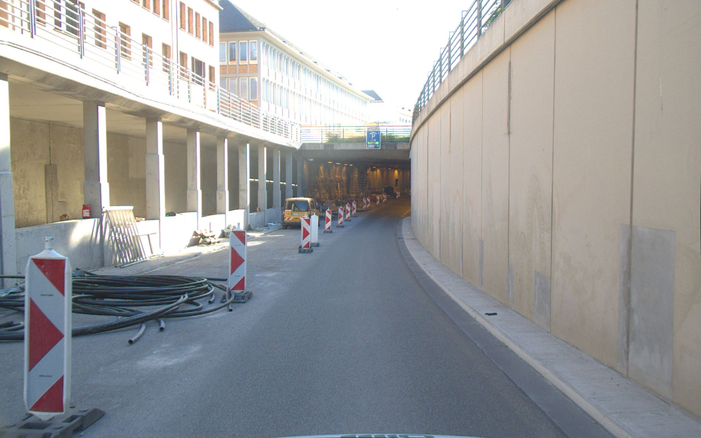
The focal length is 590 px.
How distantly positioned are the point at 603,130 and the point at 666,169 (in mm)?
1275

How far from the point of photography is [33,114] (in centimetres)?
1834

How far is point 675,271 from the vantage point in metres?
4.61

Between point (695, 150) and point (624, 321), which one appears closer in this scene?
point (695, 150)

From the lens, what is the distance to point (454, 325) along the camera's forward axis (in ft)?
27.6

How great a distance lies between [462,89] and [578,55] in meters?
7.04

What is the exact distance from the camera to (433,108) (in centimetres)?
1855

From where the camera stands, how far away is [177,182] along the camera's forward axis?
34146 mm

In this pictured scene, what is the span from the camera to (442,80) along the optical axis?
17.6 meters

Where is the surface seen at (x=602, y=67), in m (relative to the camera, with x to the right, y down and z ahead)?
(2.46, -1.41, 5.89)

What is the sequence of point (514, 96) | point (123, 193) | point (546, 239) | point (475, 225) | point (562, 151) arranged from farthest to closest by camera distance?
1. point (123, 193)
2. point (475, 225)
3. point (514, 96)
4. point (546, 239)
5. point (562, 151)

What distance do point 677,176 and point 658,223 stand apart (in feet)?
1.48

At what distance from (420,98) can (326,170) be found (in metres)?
34.2

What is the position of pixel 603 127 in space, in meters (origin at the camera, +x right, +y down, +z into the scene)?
(2.46, -0.84, 5.87)

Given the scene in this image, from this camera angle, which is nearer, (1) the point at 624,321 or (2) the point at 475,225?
(1) the point at 624,321

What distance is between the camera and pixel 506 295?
9.62m

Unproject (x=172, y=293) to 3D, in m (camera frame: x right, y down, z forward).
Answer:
(-3.07, 1.24, 9.87)

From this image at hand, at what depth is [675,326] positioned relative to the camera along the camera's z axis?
4626mm

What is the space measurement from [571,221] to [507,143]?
9.71 feet

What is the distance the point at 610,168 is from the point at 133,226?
13.6 metres

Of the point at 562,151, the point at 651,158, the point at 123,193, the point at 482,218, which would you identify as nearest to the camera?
the point at 651,158

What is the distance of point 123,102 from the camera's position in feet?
51.2

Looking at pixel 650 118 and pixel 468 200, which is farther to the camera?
pixel 468 200
